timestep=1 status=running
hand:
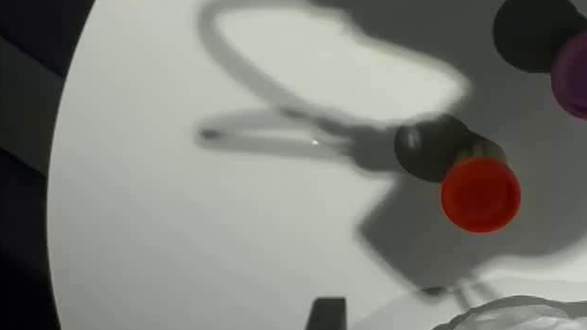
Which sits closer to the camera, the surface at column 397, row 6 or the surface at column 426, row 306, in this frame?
the surface at column 397, row 6
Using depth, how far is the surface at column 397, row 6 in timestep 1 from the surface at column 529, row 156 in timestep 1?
roughly 136 mm
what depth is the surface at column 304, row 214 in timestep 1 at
roughly 527 mm
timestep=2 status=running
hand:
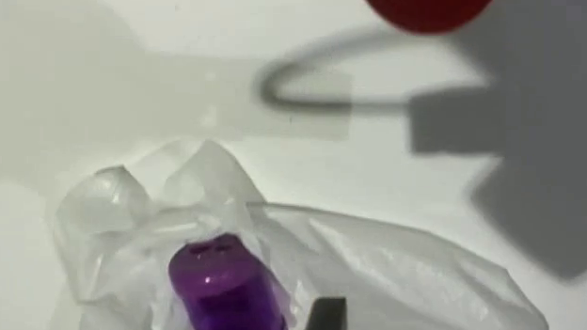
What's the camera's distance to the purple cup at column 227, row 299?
roughly 337 mm
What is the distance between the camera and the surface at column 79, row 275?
roughly 381 mm
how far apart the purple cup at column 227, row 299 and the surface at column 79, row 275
roughly 91 mm
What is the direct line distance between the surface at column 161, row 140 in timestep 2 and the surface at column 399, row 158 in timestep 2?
roughly 115 mm
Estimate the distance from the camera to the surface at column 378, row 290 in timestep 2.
roughly 371 mm
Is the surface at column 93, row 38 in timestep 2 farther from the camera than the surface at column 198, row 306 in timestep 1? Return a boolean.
false
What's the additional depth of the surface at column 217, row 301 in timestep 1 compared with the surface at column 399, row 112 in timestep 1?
roughly 103 mm
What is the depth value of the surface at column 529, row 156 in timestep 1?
roughly 463 mm
